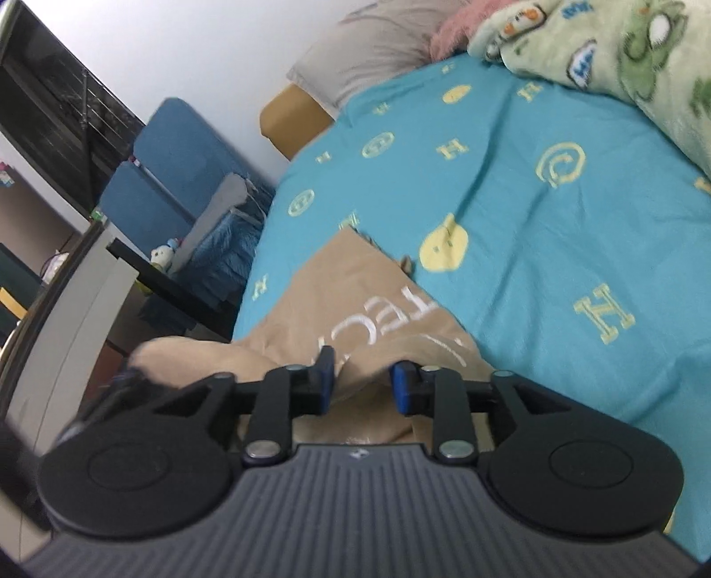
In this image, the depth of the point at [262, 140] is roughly 120 cm.
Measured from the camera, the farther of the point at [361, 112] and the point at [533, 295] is the point at [361, 112].
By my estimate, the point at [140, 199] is 127 cm from the camera.
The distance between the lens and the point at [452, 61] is 68 cm.
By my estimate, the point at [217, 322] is 95 cm from the camera.
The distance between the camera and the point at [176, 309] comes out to 122 cm.
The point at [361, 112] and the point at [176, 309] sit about 105 cm from each other.
